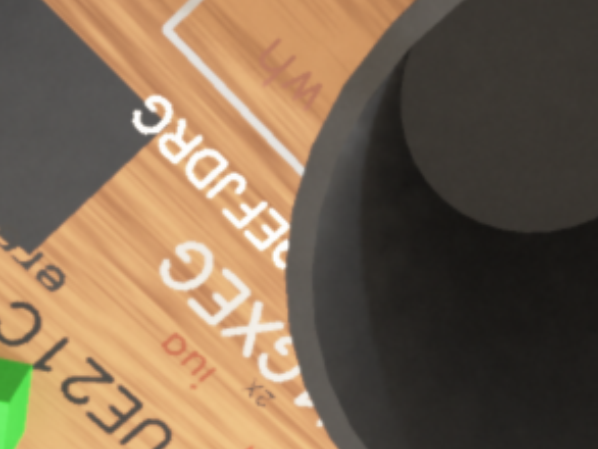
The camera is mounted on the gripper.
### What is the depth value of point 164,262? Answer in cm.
22.2 cm.

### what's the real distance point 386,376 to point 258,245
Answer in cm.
8.1 cm.

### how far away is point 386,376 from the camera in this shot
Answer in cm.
14.3 cm.

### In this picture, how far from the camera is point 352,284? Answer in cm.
14.3 cm.

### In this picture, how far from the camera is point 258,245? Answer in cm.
21.9 cm.

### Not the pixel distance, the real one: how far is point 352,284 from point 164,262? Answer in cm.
8.6 cm.

